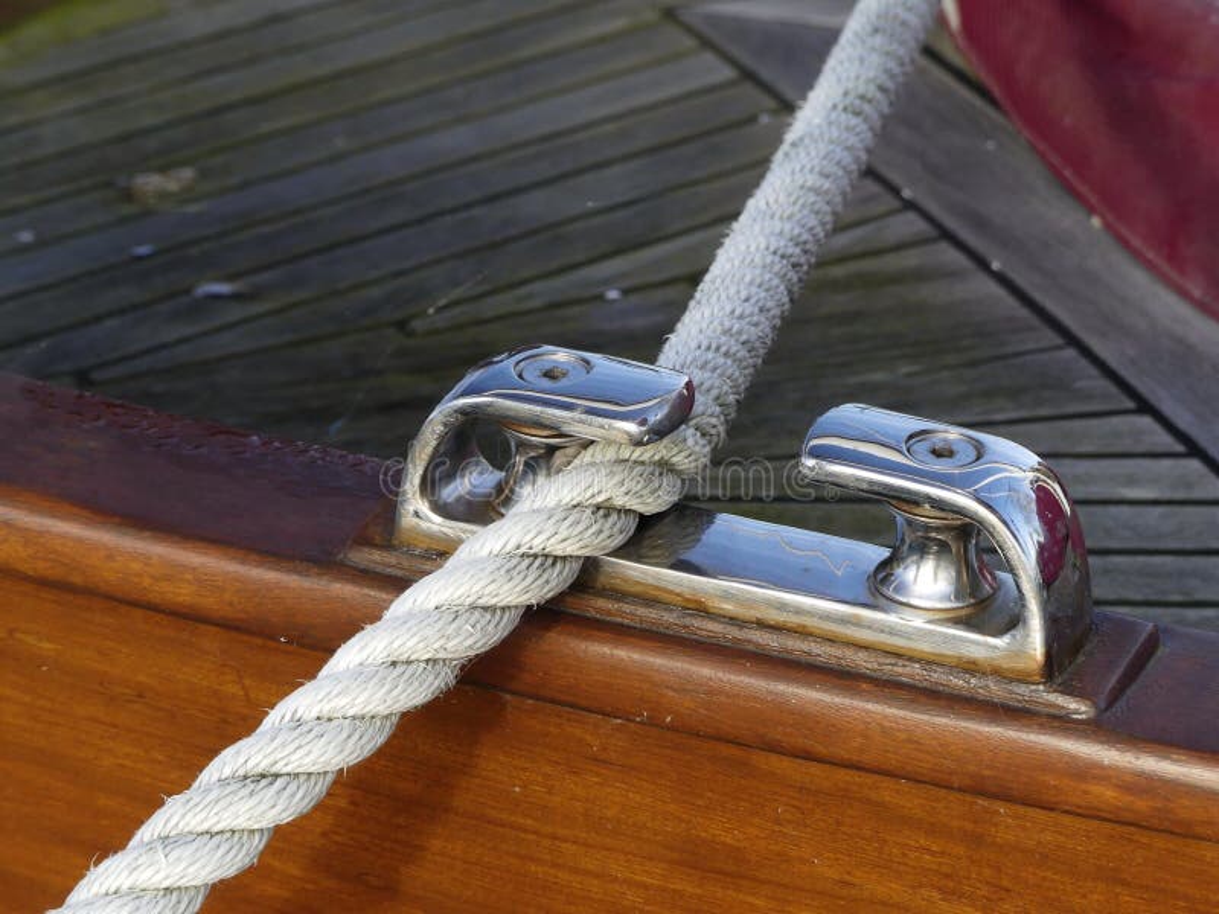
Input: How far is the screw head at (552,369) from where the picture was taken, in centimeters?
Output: 58.9 centimeters.
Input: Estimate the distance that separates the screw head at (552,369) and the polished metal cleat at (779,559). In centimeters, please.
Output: 7.1 centimeters.
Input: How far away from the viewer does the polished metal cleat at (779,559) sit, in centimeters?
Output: 58.7 centimeters.
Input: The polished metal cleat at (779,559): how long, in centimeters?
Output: 15.8 centimeters.
